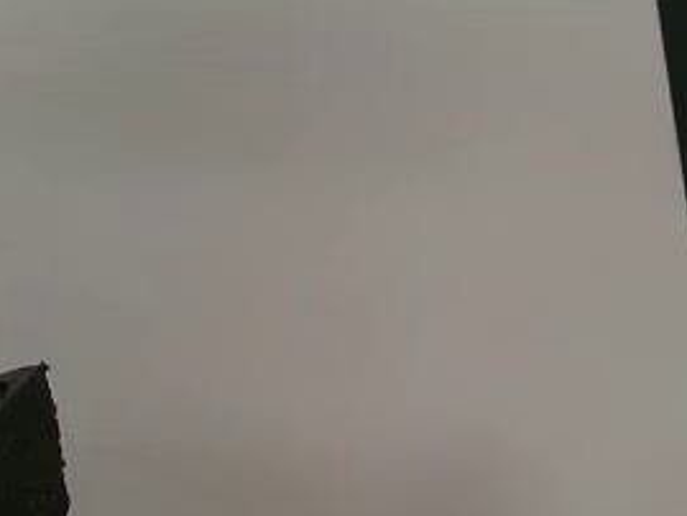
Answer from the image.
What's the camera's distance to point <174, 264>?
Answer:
16.3 inches
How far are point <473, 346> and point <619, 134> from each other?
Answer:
5.7 inches
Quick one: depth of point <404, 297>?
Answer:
15.4 inches
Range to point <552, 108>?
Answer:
18.5 inches
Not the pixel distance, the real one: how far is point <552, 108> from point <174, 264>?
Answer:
7.4 inches
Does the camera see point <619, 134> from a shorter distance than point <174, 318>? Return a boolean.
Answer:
false
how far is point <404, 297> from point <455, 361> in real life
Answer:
1.5 inches
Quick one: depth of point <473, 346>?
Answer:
14.6 inches
